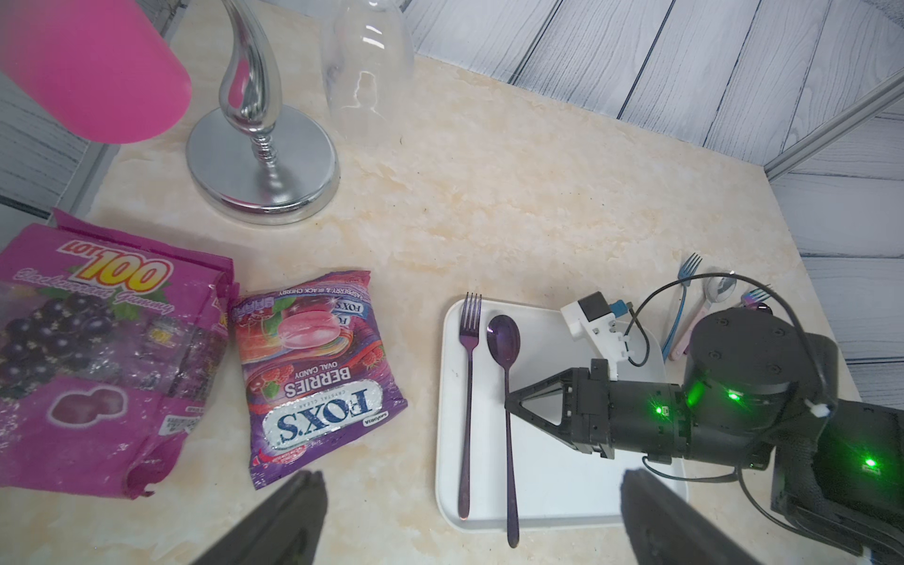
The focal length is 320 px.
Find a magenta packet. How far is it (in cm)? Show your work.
Pixel: (114, 302)
Edges: (94, 495), (123, 232)
Span in pixels = sqrt((123 - 94)^2 + (495 - 232)^2) = 265 px
Physical span: about 17.8 cm
Distance = focal length * physical span / span in pixels = 320 * 17.8 / 265 = 21.5 cm
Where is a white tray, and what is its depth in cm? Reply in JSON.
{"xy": [566, 483], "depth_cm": 33.6}
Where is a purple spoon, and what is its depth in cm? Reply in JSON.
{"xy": [504, 338], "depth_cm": 35.5}
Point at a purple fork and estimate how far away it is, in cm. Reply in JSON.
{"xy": [469, 330], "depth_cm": 35.2}
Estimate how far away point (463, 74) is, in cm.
52.4
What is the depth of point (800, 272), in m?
0.620
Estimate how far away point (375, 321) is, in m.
0.316
